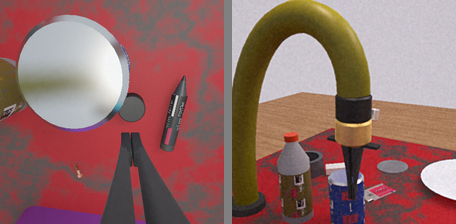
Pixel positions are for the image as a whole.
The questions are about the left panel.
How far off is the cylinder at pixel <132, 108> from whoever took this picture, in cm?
Roughly 21.4cm.
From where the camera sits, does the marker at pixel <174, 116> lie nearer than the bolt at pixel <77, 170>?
Yep.
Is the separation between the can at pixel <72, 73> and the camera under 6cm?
Nope.
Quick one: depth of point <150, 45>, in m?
Point <150, 45> sits about 0.213m away.
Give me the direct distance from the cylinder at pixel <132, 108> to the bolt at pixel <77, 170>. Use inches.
I'd say 4.6in.
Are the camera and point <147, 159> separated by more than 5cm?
Yep.
